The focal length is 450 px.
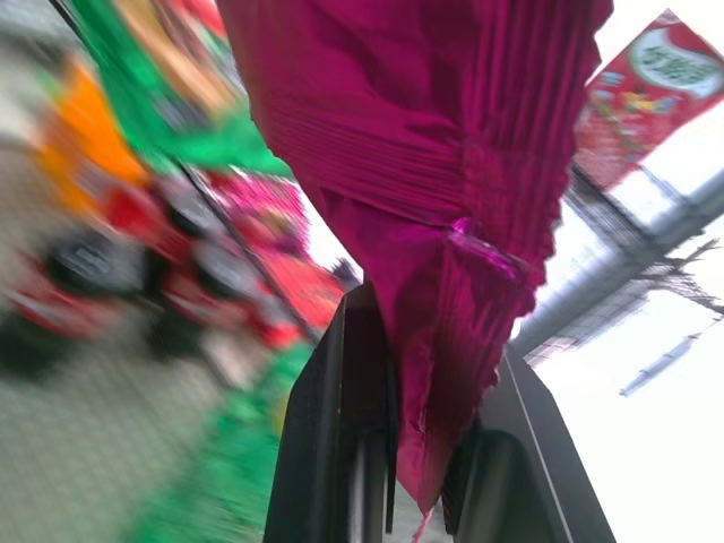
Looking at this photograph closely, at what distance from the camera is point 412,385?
6.8 centimetres

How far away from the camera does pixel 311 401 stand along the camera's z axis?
0.062 metres

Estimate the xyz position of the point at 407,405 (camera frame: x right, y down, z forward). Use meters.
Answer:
(0.008, 0.021, 0.070)

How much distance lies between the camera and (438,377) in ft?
0.218

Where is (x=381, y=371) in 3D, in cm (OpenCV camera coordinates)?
(0.3, 1.4, 6.4)

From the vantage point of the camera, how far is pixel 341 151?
6.8cm

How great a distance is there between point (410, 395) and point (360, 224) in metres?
0.028

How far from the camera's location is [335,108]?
6.7 centimetres

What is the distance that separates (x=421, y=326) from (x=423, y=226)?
0.015 metres

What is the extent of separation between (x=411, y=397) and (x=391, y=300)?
0.051 feet

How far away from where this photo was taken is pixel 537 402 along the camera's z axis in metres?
0.065

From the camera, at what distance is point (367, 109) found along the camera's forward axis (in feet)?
0.211

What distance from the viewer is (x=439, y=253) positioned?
0.062m

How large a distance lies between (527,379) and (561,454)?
0.011 m

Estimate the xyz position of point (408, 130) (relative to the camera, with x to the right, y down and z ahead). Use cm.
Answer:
(0.7, -1.9, 6.2)

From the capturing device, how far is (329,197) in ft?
0.238

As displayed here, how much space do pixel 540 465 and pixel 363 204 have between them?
0.044m
